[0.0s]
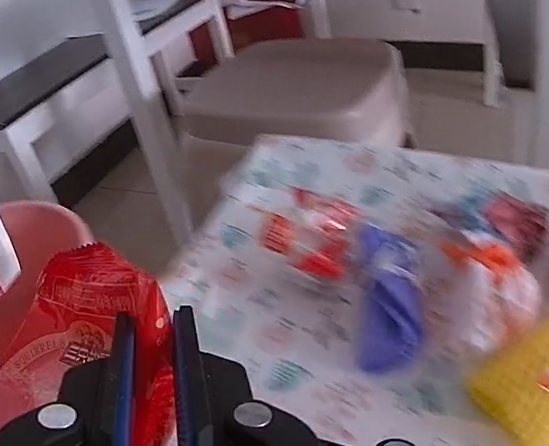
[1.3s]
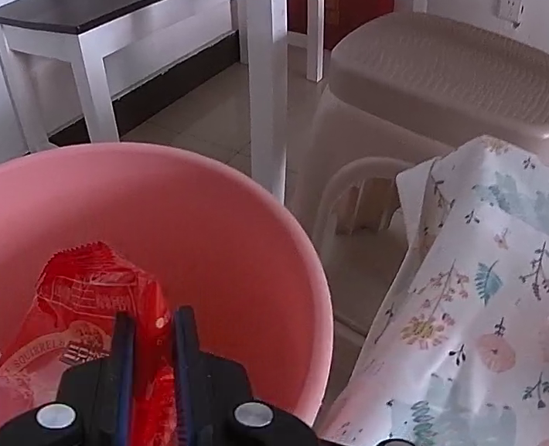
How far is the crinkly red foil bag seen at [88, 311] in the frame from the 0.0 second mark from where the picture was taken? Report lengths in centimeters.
The camera is 14 cm from the crinkly red foil bag seen at [88, 311] in the frame from the 0.0 second mark.

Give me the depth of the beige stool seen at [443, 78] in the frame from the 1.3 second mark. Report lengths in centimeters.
Looks like 45 cm.

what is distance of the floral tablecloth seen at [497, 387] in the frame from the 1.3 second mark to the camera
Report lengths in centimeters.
Somewhere near 19 cm.

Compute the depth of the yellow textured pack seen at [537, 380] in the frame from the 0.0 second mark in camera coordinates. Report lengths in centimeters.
The depth is 21 cm.

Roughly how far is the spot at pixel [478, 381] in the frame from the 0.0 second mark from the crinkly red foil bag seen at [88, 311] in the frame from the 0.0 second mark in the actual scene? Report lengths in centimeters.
Around 20 cm, point to point.

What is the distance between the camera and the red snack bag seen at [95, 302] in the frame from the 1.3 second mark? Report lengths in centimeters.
Close to 13 cm.

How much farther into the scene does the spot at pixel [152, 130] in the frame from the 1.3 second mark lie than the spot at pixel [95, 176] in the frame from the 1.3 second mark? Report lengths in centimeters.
103 cm behind.

